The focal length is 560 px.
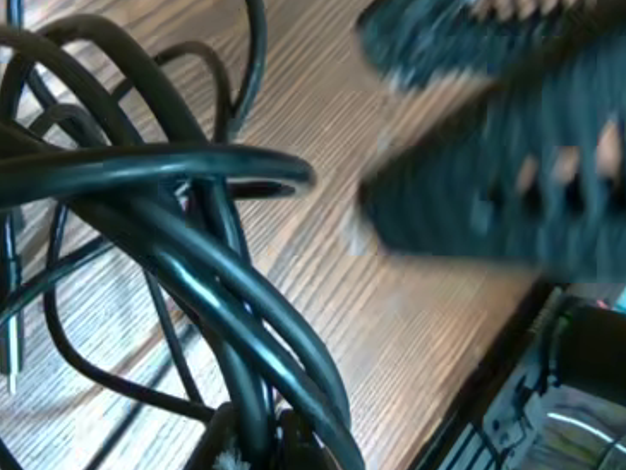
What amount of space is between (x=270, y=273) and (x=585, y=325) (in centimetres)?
23.3

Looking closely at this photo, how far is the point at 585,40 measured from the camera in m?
0.06

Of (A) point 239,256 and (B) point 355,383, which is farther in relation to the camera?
(B) point 355,383

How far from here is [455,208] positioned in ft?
0.24

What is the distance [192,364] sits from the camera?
27.0 centimetres

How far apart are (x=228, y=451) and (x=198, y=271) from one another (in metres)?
0.03

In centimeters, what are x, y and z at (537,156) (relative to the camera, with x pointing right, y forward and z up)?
(2.6, 6.7, 0.9)

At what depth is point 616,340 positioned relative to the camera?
0.37 metres

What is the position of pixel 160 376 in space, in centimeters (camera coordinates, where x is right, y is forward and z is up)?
(-7.3, 26.1, -6.8)

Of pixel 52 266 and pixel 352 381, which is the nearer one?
pixel 52 266

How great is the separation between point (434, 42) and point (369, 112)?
193mm

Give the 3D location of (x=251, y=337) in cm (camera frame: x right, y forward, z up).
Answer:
(-0.9, 8.0, -1.5)

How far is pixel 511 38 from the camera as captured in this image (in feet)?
0.42

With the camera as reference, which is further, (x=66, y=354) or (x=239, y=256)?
(x=66, y=354)

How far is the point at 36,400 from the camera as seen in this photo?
0.23 meters

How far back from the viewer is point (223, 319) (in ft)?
0.26

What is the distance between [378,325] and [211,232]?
0.913 feet

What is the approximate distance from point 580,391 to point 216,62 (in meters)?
0.32

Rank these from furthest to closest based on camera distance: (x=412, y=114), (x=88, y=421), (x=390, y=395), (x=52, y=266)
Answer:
(x=390, y=395)
(x=412, y=114)
(x=88, y=421)
(x=52, y=266)

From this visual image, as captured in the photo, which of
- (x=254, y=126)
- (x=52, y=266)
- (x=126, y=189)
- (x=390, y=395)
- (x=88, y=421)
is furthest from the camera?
(x=390, y=395)

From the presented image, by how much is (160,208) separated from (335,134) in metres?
0.24

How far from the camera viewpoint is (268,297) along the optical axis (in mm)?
83

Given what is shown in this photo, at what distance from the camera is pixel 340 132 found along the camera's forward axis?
30.7cm
